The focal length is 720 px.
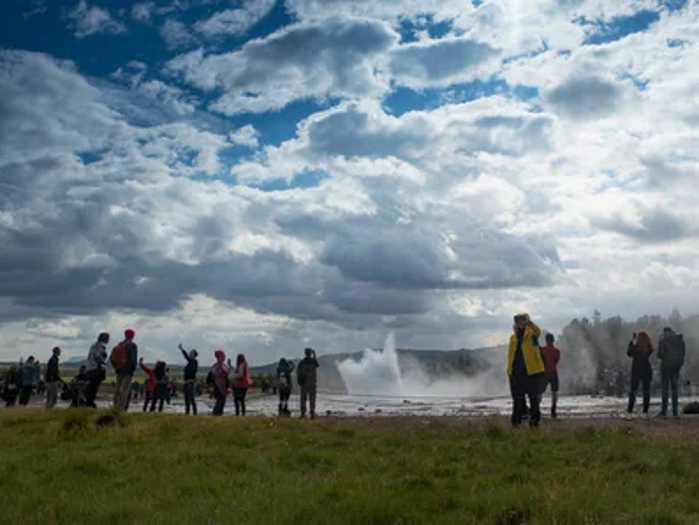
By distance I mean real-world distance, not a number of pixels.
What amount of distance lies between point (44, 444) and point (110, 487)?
15.7 ft

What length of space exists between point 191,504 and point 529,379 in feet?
27.4

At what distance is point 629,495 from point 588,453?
2.65 metres

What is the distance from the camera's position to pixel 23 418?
17.1m

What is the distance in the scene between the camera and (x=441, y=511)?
23.6 ft

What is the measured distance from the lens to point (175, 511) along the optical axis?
7.51m

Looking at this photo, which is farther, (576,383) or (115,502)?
(576,383)

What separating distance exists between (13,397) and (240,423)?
1685 cm

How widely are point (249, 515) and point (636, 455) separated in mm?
5390

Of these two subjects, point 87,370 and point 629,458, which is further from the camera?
point 87,370

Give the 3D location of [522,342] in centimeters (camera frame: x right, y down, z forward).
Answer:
(341, 159, 1416)

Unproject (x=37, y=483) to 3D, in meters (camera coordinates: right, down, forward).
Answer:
(-4.06, 2.88, 9.45)

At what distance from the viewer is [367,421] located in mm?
18588

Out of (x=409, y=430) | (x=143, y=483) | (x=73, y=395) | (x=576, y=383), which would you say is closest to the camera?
(x=143, y=483)

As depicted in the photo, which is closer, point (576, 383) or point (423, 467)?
point (423, 467)

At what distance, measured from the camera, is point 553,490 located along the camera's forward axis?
7.42m

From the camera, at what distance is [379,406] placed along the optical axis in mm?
40132

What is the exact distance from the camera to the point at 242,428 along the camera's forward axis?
48.4 ft

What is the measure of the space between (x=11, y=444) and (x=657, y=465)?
1095 centimetres

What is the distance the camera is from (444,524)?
261 inches

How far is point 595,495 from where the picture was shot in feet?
23.7

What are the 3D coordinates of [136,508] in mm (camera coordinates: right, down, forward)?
(-2246, 2593, 7626)

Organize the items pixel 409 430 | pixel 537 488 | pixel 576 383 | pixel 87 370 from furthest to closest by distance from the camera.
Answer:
pixel 576 383 → pixel 87 370 → pixel 409 430 → pixel 537 488
